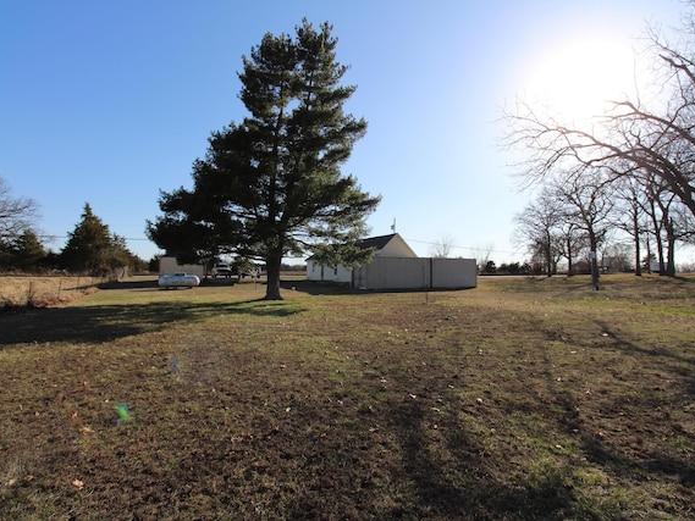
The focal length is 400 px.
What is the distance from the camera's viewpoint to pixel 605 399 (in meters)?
4.98

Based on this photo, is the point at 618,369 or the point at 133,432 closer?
the point at 133,432

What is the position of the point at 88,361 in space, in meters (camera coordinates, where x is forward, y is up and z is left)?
(6.78, -1.73, 4.41)

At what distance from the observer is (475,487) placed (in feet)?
10.3

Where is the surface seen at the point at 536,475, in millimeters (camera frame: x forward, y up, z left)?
(3297, -1784, -1572)

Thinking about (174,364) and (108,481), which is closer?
(108,481)

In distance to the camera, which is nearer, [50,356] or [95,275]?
[50,356]

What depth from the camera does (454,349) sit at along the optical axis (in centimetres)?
764

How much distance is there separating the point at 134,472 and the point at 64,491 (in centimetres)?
48

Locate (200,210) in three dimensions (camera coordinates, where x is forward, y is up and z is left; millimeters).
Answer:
(15563, 1965, 5739)

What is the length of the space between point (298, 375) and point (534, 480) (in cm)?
356

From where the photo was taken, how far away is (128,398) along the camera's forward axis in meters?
5.00

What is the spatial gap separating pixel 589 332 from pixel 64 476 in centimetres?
977

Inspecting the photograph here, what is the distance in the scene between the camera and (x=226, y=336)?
9.07 metres

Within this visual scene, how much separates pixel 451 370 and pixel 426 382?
30.5 inches

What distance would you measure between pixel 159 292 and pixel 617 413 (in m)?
27.9

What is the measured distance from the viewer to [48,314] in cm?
1379

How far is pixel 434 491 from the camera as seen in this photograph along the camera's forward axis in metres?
3.09

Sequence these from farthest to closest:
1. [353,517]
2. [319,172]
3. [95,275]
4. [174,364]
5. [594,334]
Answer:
[95,275] > [319,172] > [594,334] > [174,364] > [353,517]

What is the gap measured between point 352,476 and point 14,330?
35.9 ft

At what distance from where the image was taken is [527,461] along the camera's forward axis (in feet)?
11.5

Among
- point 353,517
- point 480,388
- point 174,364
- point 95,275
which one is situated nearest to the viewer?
point 353,517

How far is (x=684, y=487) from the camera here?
3124 mm
